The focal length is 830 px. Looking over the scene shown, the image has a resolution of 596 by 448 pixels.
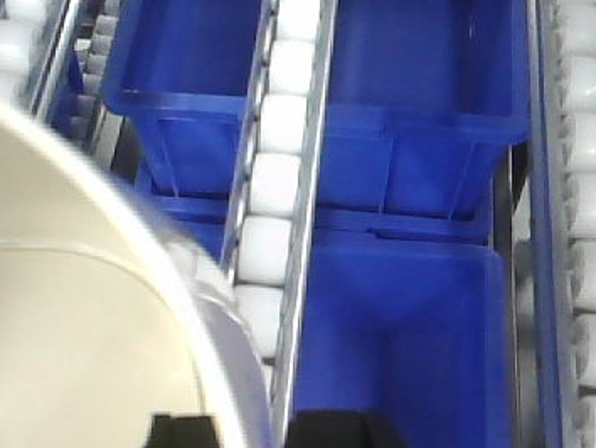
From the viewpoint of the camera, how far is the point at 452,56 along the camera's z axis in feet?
2.835

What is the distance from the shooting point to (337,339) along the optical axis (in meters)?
0.873

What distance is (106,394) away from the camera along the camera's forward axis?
169 mm

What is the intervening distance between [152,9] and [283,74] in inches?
16.87

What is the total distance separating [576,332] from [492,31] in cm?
54.2

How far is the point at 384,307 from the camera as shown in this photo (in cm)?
86.4

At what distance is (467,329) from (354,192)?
0.570 feet

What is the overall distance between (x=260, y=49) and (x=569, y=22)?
164mm

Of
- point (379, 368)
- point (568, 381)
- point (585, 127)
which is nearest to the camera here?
point (568, 381)

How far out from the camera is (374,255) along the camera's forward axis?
0.785 metres

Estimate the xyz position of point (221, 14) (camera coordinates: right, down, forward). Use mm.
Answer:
(-82, -223, 890)

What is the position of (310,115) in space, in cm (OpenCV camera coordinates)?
(0.6, -5.4, 41.6)

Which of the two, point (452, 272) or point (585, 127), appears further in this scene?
point (452, 272)

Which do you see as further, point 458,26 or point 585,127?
point 458,26

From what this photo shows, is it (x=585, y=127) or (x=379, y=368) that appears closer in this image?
(x=585, y=127)

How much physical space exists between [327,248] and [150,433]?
68.3 centimetres

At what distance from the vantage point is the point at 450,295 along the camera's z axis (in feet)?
2.718

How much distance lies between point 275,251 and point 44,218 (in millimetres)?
222

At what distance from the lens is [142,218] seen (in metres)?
0.105

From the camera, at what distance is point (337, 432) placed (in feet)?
0.351

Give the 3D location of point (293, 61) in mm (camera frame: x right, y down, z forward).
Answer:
(-2, -84, 431)

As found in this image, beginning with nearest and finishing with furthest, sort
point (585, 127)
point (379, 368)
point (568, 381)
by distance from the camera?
point (568, 381) → point (585, 127) → point (379, 368)

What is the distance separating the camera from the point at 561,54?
1.457ft
